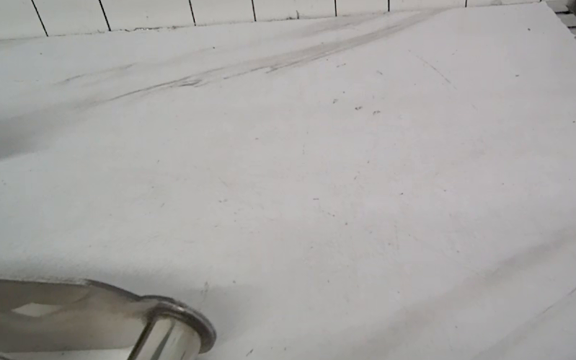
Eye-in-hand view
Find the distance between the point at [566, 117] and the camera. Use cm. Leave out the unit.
29.7
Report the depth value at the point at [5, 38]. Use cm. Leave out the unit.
48.7
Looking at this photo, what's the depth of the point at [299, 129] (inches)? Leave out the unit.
12.5
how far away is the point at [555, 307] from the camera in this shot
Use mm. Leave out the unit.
200
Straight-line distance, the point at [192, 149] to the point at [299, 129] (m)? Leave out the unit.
0.067
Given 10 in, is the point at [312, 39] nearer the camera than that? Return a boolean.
False
